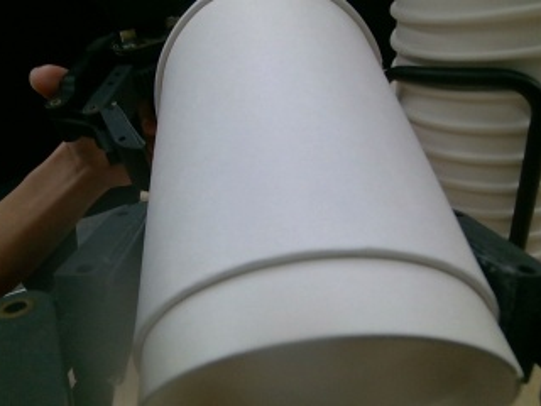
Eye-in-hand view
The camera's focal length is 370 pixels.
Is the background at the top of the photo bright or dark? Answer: The background at the top is very dark.
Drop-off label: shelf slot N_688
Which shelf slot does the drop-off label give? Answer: The label gives shelf slot N_688.
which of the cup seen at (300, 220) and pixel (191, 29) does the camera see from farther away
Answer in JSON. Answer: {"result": "pixel (191, 29)"}
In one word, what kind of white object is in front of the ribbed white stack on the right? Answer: Cup
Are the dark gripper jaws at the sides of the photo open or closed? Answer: The jaws are open, spread to either side of the large white object.
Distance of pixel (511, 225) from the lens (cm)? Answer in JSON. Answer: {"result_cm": 16.2}
